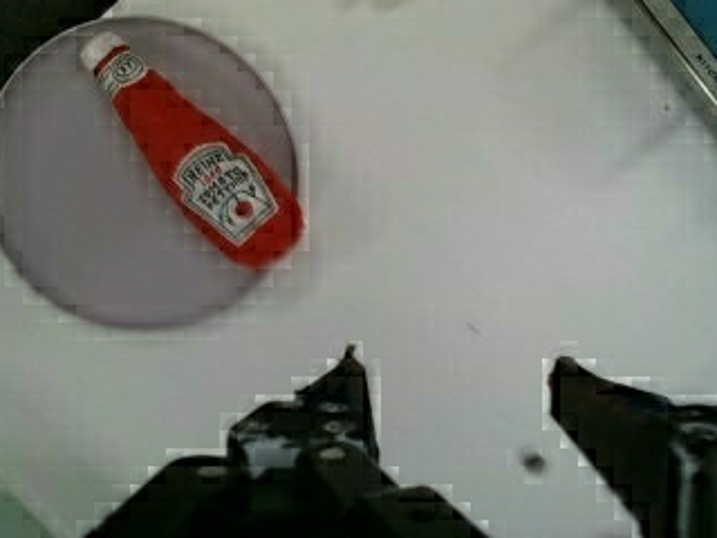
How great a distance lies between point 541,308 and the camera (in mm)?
562

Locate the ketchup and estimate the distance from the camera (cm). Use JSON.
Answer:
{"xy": [202, 178], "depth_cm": 47.5}

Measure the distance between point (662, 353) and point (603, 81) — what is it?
0.726 ft

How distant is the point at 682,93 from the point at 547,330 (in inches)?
8.56

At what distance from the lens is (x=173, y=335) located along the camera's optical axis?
0.53 m

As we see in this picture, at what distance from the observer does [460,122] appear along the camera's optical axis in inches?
21.82

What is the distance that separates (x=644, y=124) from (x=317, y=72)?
0.866 feet

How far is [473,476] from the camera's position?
549 mm

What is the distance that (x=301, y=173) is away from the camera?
537 mm

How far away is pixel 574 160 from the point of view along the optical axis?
0.56 m

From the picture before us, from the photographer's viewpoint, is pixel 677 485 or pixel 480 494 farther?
pixel 480 494

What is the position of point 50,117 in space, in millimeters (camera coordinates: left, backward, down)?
(230, -508, -113)

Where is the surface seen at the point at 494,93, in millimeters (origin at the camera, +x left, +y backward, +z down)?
(-108, -555, -140)

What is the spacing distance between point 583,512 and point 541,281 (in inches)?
7.23

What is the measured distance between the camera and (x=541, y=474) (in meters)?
0.55

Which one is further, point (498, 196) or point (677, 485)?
point (498, 196)

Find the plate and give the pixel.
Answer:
(54, 225)

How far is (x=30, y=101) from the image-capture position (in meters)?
0.51
